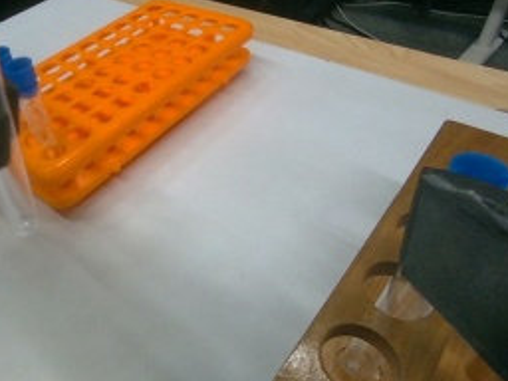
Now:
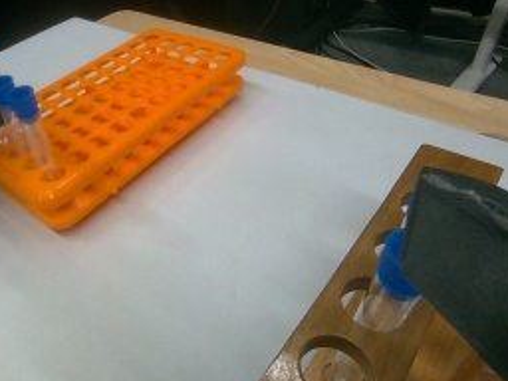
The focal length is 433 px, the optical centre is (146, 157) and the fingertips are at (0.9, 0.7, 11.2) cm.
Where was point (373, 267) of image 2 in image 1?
[397, 251]
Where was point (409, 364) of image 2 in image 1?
[439, 355]
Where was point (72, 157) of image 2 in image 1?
[73, 134]
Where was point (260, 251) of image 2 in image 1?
[270, 231]
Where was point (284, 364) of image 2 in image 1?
[305, 355]
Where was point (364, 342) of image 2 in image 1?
[388, 331]
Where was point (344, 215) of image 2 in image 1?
[359, 195]
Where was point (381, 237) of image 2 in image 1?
[404, 219]
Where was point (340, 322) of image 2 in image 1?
[363, 309]
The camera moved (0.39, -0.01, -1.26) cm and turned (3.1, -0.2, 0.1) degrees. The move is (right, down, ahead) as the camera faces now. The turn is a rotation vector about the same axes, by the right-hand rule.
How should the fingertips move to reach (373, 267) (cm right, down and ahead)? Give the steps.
Same point in image 1: (397, 251)
Lens distortion: small
With the camera's turn undone = (397, 251) rotated by (-3.1, 0.2, -0.1) degrees = (403, 276)
Disparity in x = 403 − 373 = 30 px
Pixels from centre = 403 − 146 = 257 px
Depth = (focal length × move right − pixels from centre × move ahead) / disparity = (433 × 0.39 − 257 × (-1.26)) / 30 = (168.87 − (-323.82)) / 30 = 492.69 / 30 = 16.4 cm
Right of the camera = (x − centre x) × depth / focal length = (373 − 146) × 16.4 / 433 = 8.6 cm
Down from the camera = (y − centre y) × depth / focal length = (267 − 157) × 16.4 / 433 = 4.2 cm
Offset = (right, down, depth) − fingertips = (8.6, 4.2, 16.4) − (0.9, 0.7, 11.2) = (7.7, 3.5, 5.2) cm
Between the fingers? no
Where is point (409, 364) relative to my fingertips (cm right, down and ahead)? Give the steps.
Same point in image 1: (439, 355)
Lens distortion: small
With the camera's turn undone = (439, 355) rotated by (-3.1, 0.2, -0.1) degrees = (450, 384)
Disparity in x = 450 − 409 = 41 px
Pixels from centre = 450 − 146 = 304 px
Depth = (focal length × move right − pixels from centre × move ahead) / disparity = (433 × 0.39 − 304 × (-1.26)) / 41 = (168.87 − (-383.04)) / 41 = 551.91 / 41 = 13.5 cm
Right of the camera = (x − centre x) × depth / focal length = (409 − 146) × 13.5 / 433 = 8.2 cm
Down from the camera = (y − centre y) × depth / focal length = (364 − 157) × 13.5 / 433 = 6.5 cm
Offset = (right, down, depth) − fingertips = (8.2, 6.5, 13.5) − (0.9, 0.7, 11.2) = (7.3, 5.8, 2.3) cm
Between the fingers? no
